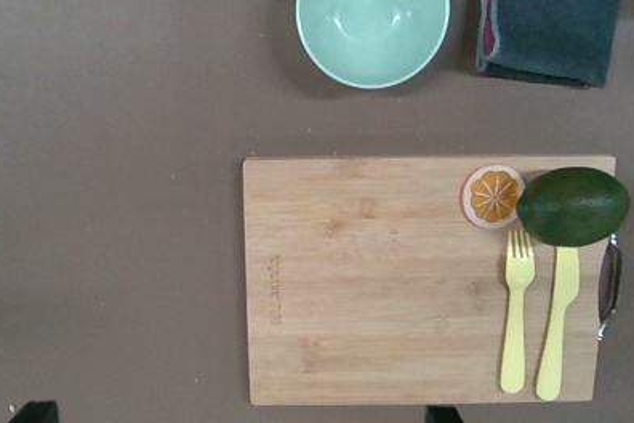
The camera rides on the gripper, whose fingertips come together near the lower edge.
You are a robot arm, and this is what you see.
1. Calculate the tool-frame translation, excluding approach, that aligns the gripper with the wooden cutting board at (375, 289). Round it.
Right 9 centimeters and down 7 centimeters
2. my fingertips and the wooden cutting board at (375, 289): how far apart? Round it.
About 42 centimeters
